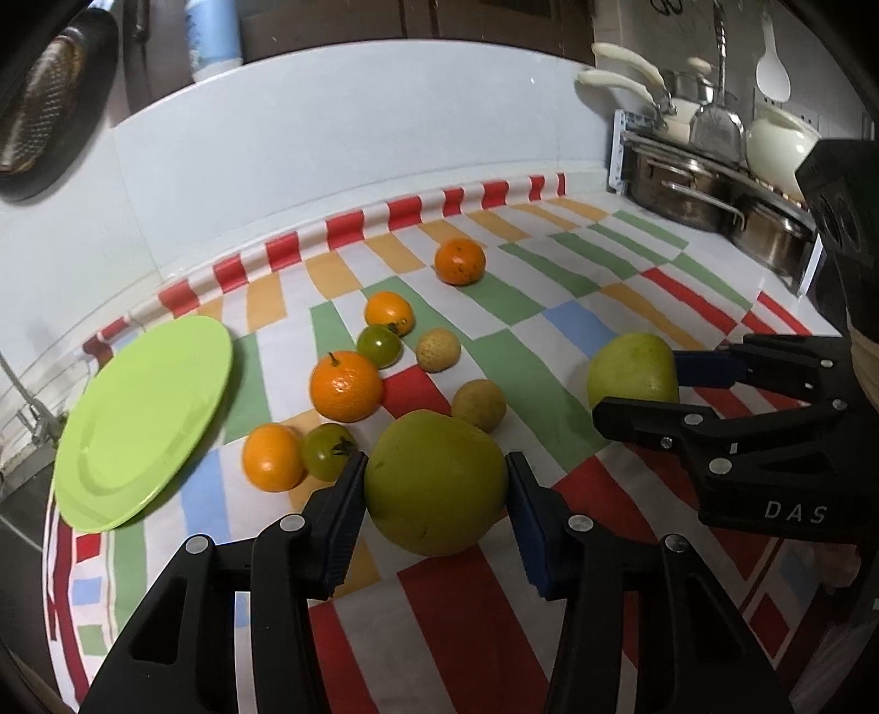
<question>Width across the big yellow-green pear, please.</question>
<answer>4.5 cm wide.</answer>
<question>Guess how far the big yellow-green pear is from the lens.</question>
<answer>It's 9.0 cm away.</answer>
